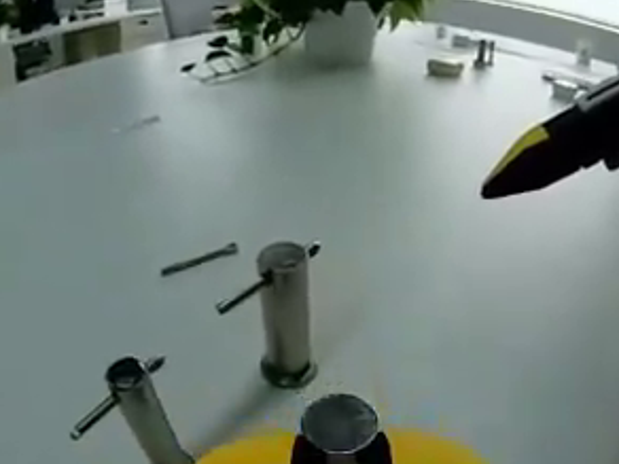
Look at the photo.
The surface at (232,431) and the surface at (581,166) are 210 mm apart.
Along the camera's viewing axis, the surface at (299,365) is 191 mm out.
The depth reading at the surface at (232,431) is 172 mm.
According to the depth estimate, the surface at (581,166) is 199 mm from the camera.
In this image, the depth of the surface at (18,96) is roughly 706 mm.
